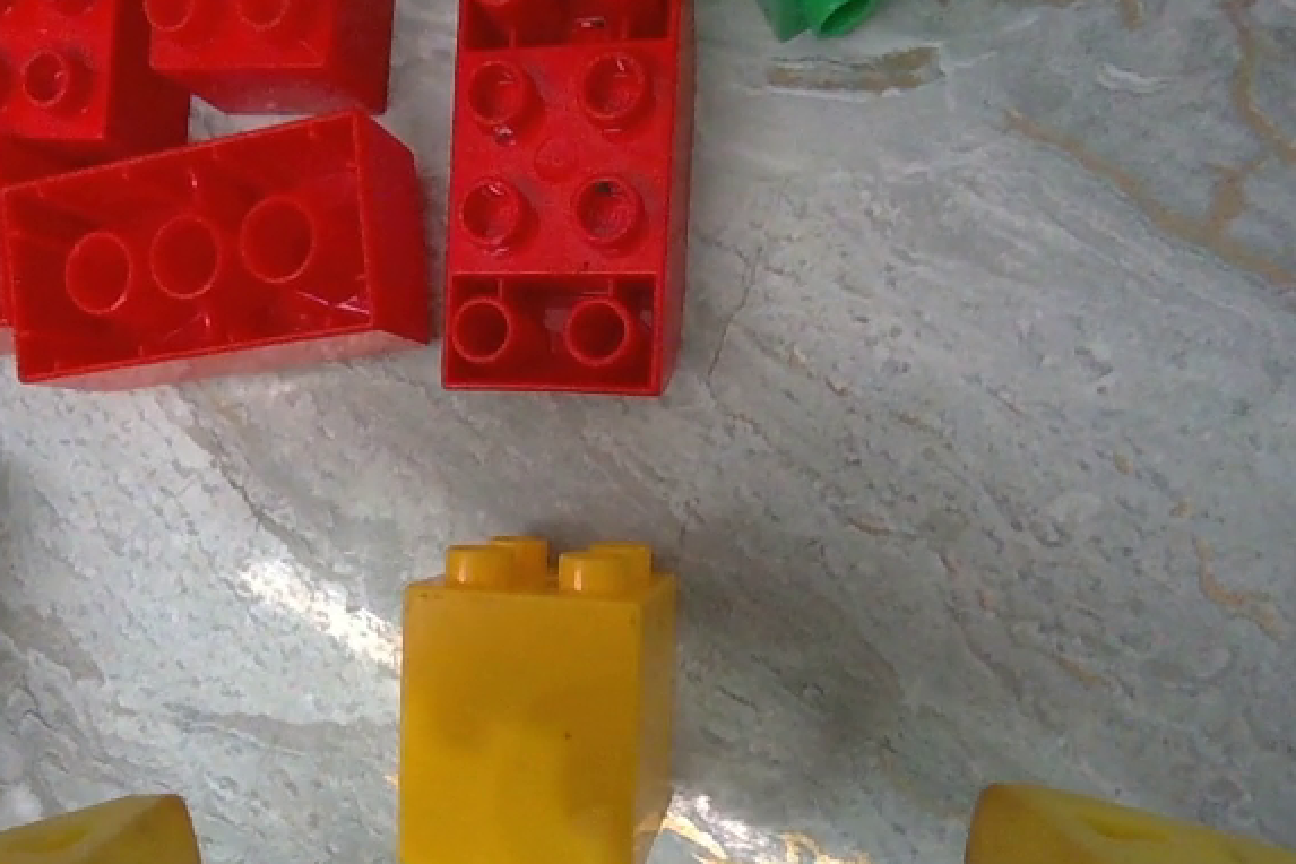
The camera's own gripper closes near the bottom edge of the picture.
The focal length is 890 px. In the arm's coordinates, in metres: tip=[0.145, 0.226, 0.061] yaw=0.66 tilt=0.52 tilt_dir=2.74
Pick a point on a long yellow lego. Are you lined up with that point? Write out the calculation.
Long yellow lego: at (534, 663)
Going straight down, the gripper lands at: (619, 789)
Error right in the picture ≈ -0.010 m
Error up in the picture ≈ 0.015 m
Picture right, in the arm's axes = (cos(yaw), sin(yaw)) = (cos(0.66), sin(0.66)) = (0.790, 0.613)
Picture up, in the arm's axes = (-sin(yaw), cos(yaw)) = (-0.613, 0.790)
Move = error right × picture right + error up × picture up = -0.010 × (0.790, 0.613) + 0.015 × (-0.613, 0.790) = (-0.017, 0.006) m
Target = tip + move = (0.145, 0.226) + (-0.017, 0.006) = (0.128, 0.232) m
Distance to move = √((-0.017)² + 0.006²) = 0.018 m
Lined up (within 0.02 m)? 0.018 < 0.02, so yes
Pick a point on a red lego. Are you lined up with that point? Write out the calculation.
Red lego: at (263, 249)
Going straight down, the gripper lands at: (619, 789)
Error right in the picture ≈ -0.054 m
Error up in the picture ≈ 0.074 m
Picture right, in the arm's axes = (cos(yaw), sin(yaw)) = (cos(0.66), sin(0.66)) = (0.790, 0.613)
Picture up, in the arm's axes = (-sin(yaw), cos(yaw)) = (-0.613, 0.790)
Move = error right × picture right + error up × picture up = -0.054 × (0.790, 0.613) + 0.074 × (-0.613, 0.790) = (-0.088, 0.025) m
Target = tip + move = (0.145, 0.226) + (-0.088, 0.025) = (0.057, 0.251) m
Distance to move = √((-0.088)² + 0.025²) = 0.091 m
Lined up (within 0.02 m)? 0.091 ≥ 0.02, so no
